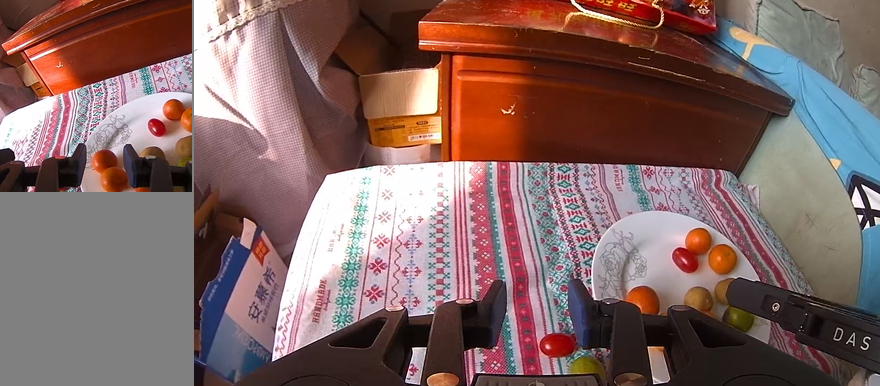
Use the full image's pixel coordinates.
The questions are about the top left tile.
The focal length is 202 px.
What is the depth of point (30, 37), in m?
0.349
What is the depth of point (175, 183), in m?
0.086
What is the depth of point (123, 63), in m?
0.383
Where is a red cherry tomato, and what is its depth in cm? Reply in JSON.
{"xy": [156, 127], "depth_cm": 25.4}
